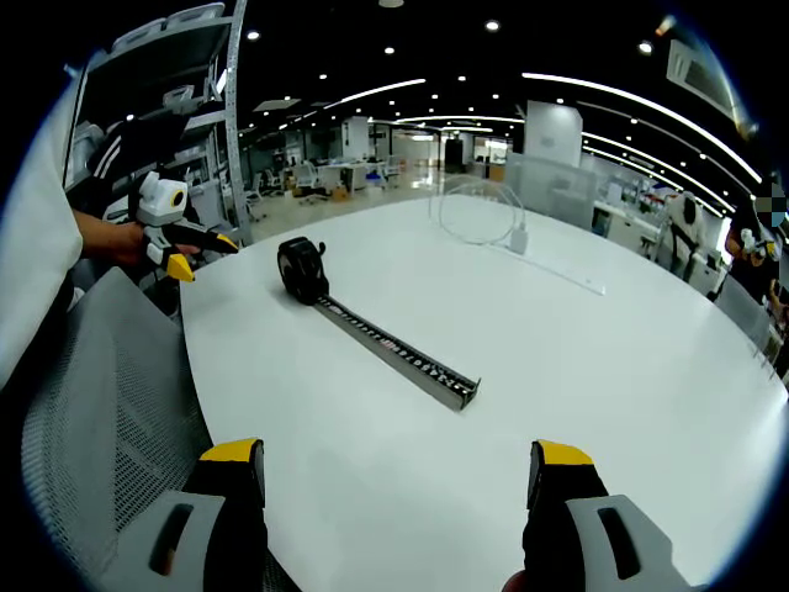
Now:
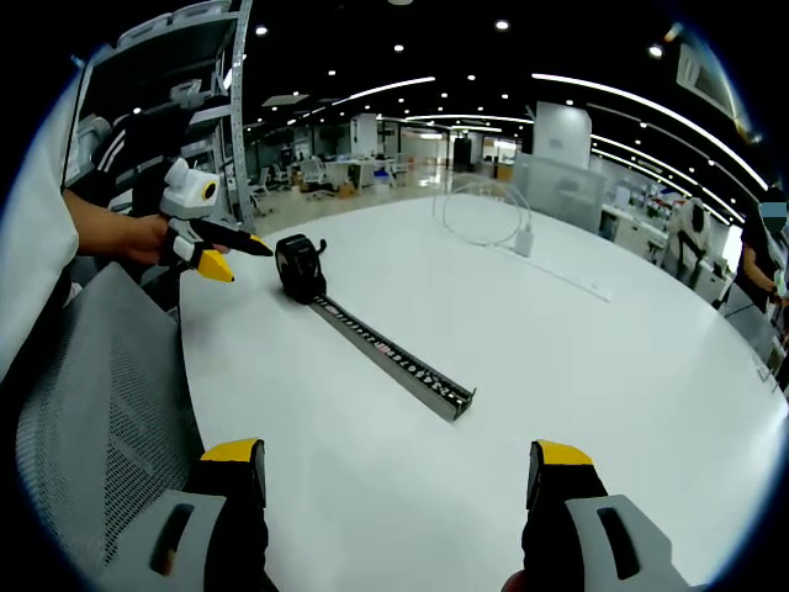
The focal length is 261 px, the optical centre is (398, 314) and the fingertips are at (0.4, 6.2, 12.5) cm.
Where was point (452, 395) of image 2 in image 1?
[458, 386]
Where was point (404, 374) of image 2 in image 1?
[411, 368]
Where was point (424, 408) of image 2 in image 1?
[430, 400]
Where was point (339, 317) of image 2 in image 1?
[343, 317]
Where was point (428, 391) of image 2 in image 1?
[434, 384]
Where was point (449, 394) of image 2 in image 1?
[454, 385]
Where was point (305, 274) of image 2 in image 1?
[308, 275]
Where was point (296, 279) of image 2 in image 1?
[299, 281]
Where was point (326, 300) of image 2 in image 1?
[329, 300]
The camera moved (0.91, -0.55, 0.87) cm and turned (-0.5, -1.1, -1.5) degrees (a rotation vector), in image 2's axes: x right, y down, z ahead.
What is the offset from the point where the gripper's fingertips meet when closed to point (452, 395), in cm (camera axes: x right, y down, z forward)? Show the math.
Same point in image 1: (458, 386)
Lens distortion: small
Without the rotation = (458, 386) rotated by (0.5, 1.1, 1.5) degrees = (461, 385)
Parallax in y = 385 − 395 = -10 px
Pixels from centre = 385 − 314 = 71 px
Depth = (focal length × move down − pixels from centre × move ahead) / parallax = (261 × (-0.55) − 71 × 0.87) / (-10) = (-143.55 − 61.77) / (-10) = -205.32 / (-10) = 20.5 cm
Right of the camera ≈ 4.5 cm
Down from the camera ≈ 6.7 cm
Offset = (right, down, depth) − fingertips = (4.5, 6.7, 20.5) − (0.4, 6.2, 12.5) = (4.1, 0.5, 8.0) cm
Between the fingers? no
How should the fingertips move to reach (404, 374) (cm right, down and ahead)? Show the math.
Same point in image 1: (411, 368)
Lens distortion: too large to triangulate
Depth ≈ 23.3 cm
Right of the camera ≈ 0.6 cm
Down from the camera ≈ 5.5 cm
Offset = (right, down, depth) − fingertips = (0.6, 5.5, 23.3) − (0.4, 6.2, 12.5) = (0.2, -0.7, 10.8) cm
Between the fingers? no
